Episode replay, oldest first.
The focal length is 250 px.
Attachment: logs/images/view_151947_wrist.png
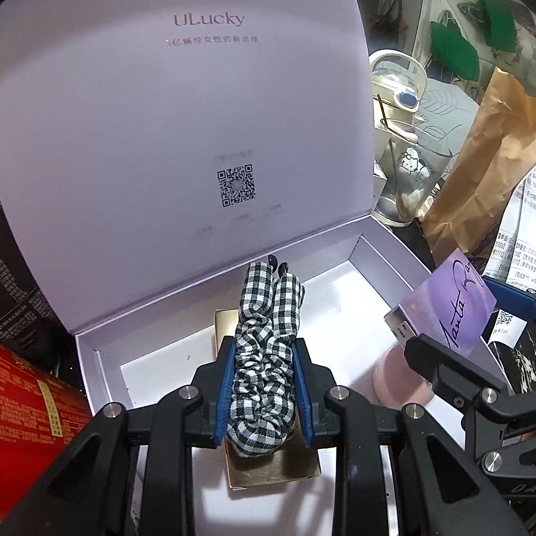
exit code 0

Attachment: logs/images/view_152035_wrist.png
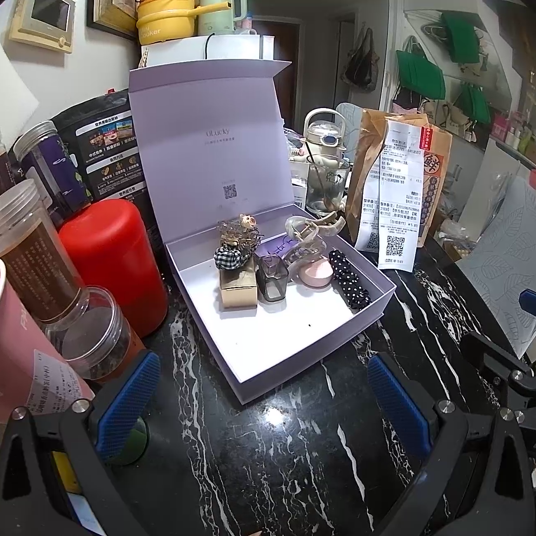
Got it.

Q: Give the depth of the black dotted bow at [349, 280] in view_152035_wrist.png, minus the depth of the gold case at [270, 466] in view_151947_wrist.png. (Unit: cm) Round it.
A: 23 centimeters.
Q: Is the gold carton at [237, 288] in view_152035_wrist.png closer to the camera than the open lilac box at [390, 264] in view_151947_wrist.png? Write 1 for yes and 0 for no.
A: 0
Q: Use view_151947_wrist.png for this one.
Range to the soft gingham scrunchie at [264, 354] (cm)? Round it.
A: ~11 centimeters.
